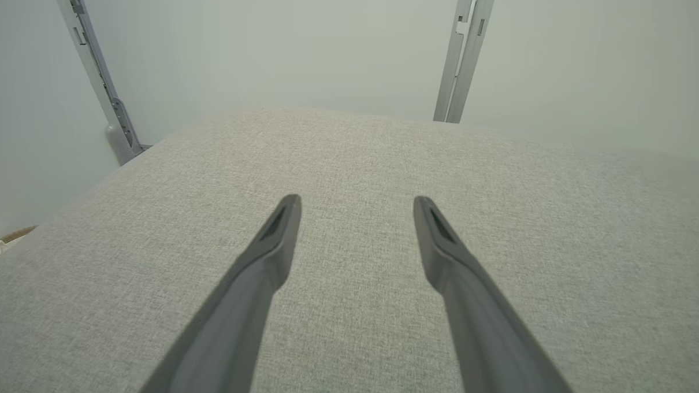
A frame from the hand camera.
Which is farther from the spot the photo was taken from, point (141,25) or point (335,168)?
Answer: point (141,25)
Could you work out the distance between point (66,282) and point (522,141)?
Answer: 52.5 centimetres
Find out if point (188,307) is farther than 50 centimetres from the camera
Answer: nope
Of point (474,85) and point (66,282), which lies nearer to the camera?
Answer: point (66,282)
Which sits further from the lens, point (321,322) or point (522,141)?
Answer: point (522,141)
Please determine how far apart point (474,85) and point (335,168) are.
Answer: 58.6 centimetres
